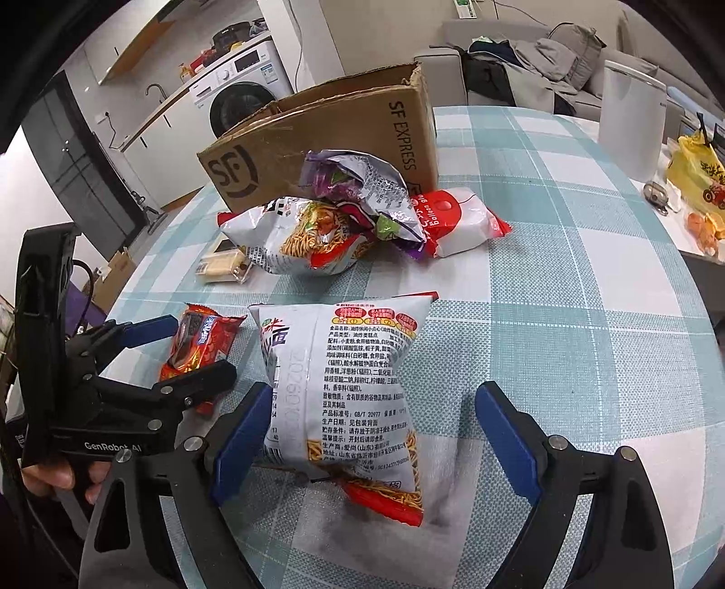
Can you tell how far the spot at pixel (337, 533) is from the camera in inches?
Answer:
3.8
Can you tell how far the spot at pixel (256, 229) is from the camera in inches?
Answer:
6.3
Can you tell how far the spot at pixel (603, 338) is from the camera in inches?
Answer:
4.6
Can you tell how far the spot at pixel (429, 199) is from the camera in inches?
Answer:
6.9
Can you tell how far the spot at pixel (486, 128) is from the camera in inches?
Answer:
11.6
Can you tell how far the spot at pixel (359, 324) is from the camera in inches?
Answer:
4.0
